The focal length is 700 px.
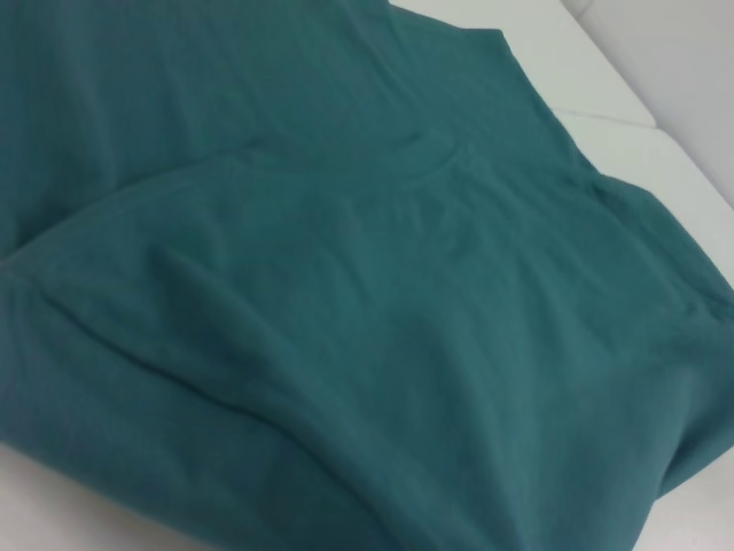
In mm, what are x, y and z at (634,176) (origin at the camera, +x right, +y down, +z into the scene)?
(267, -101, 685)

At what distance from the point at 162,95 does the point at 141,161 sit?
52mm

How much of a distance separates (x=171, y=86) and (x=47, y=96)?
0.069m

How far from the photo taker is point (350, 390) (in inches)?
10.99

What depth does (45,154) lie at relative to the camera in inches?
11.12

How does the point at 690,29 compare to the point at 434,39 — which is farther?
the point at 690,29

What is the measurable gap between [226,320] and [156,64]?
0.166 meters

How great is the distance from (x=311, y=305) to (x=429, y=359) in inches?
2.37

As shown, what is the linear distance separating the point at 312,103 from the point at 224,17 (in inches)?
2.95

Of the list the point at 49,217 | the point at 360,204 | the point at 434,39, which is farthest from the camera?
the point at 434,39

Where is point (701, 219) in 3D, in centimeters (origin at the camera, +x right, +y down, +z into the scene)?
(34.9, -6.2, 72.2)

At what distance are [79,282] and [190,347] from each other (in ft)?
0.146

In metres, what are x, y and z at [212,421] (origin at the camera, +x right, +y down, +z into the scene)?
(-0.050, 0.049, 0.240)

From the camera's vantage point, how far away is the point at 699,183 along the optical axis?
79.4cm

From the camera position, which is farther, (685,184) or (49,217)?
(685,184)

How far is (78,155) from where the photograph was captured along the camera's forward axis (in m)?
0.291

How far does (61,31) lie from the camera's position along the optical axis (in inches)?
13.12

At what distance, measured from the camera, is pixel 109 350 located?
23.9 centimetres

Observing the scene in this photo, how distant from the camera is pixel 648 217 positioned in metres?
0.589

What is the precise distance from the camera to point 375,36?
1.756 ft

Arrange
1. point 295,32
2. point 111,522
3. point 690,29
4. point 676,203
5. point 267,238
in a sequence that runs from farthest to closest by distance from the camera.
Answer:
point 690,29 → point 676,203 → point 295,32 → point 267,238 → point 111,522

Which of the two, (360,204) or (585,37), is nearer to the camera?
(360,204)

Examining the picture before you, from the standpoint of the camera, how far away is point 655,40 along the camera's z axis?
0.863m
